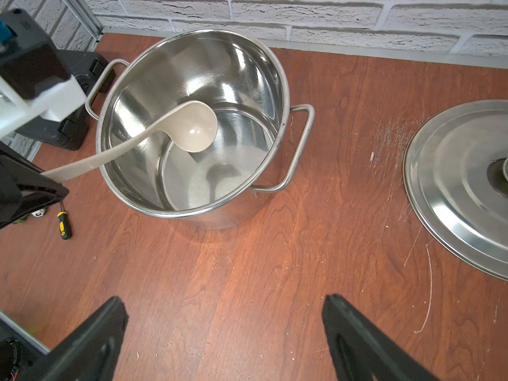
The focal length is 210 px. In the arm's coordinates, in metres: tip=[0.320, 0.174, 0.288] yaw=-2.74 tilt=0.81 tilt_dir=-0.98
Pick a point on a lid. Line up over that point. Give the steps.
Lid: at (472, 208)
Spot straight below the gripper: (261, 278)
Offset right in the picture ≈ 0.303 m
Offset up in the picture ≈ 0.091 m
Picture right, in the arm's axes = (cos(yaw), sin(yaw)) = (cos(-2.74), sin(-2.74)) = (-0.920, -0.391)
Picture up, in the arm's axes = (-sin(yaw), cos(yaw)) = (0.391, -0.920)
Move = offset right × picture right + offset up × picture up = 0.303 × (-0.920, -0.391) + 0.091 × (0.391, -0.920) = (-0.243, -0.202) m
Goal = tip + move = (0.320, 0.174) + (-0.243, -0.202) = (0.077, -0.028) m
Length of the move = √((-0.243)² + (-0.202)²) = 0.316 m
Already lined up (within 0.02 m)? 0.316 ≥ 0.02, so no
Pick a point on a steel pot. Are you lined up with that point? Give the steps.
Steel pot: at (214, 66)
Spot straight below the gripper: (261, 278)
Offset right in the picture ≈ -0.058 m
Offset up in the picture ≈ 0.318 m
Picture right, in the arm's axes = (cos(yaw), sin(yaw)) = (cos(-2.74), sin(-2.74)) = (-0.920, -0.391)
Picture up, in the arm's axes = (-sin(yaw), cos(yaw)) = (0.391, -0.920)
Move = offset right × picture right + offset up × picture up = -0.058 × (-0.920, -0.391) + 0.318 × (0.391, -0.920) = (0.178, -0.270) m
Goal = tip + move = (0.320, 0.174) + (0.178, -0.270) = (0.498, -0.096) m
Length of the move = √(0.178² + (-0.270)²) = 0.323 m
Lined up (within 0.02 m)? 0.323 ≥ 0.02, so no
